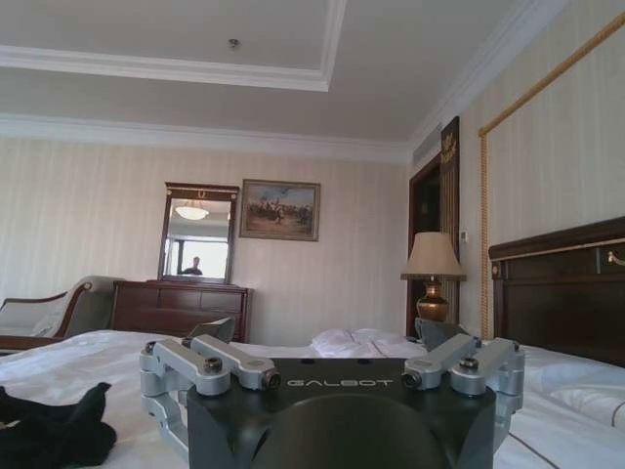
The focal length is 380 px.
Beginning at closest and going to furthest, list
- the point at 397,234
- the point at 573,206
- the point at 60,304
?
the point at 573,206 < the point at 60,304 < the point at 397,234

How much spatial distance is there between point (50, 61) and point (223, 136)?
5.026 ft

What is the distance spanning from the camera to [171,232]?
3.722m

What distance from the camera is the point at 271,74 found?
2.990 metres

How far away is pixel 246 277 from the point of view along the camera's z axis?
3.743 metres

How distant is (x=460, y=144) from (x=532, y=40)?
0.879 metres

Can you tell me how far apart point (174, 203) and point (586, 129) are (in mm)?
3303

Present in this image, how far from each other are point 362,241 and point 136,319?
2.193 metres

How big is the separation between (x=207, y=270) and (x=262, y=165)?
3.881ft

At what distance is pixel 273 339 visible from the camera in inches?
144.58

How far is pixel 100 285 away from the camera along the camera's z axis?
10.001ft

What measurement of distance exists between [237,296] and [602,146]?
8.662 feet

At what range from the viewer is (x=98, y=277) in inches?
120.26

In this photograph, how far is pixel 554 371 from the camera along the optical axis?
1.198 metres

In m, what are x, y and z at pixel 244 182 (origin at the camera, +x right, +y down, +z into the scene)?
(-0.643, -0.554, 3.855)

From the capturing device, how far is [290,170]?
12.846 ft

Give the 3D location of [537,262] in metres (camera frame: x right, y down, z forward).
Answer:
(1.068, 0.117, 1.771)

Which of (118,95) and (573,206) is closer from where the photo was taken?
(573,206)

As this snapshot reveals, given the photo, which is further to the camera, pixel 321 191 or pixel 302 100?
pixel 321 191

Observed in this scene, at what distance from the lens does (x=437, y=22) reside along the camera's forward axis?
88.09 inches

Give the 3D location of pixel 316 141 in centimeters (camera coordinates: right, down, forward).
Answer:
(8.7, -99.7, 397.0)

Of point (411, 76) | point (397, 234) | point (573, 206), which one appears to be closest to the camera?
point (573, 206)

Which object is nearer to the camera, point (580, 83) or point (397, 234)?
point (580, 83)
